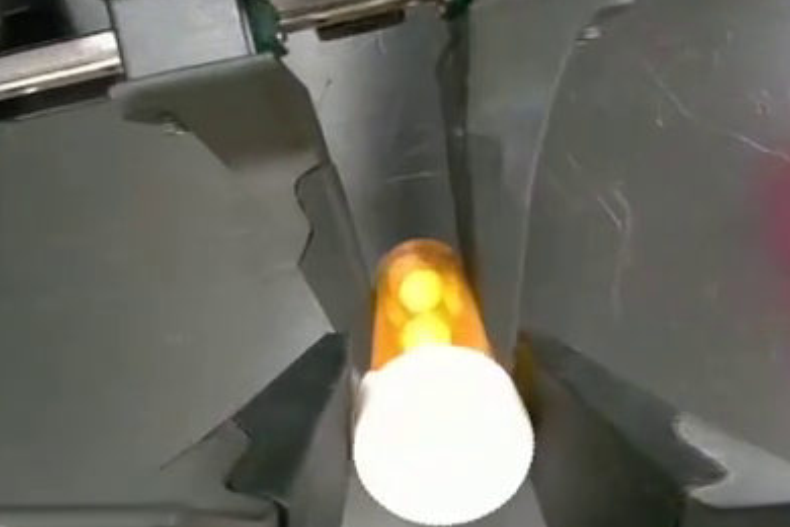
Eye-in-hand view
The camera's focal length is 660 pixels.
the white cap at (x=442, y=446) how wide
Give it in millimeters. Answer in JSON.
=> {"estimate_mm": 24}
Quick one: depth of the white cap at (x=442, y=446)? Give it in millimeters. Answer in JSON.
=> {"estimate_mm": 90}
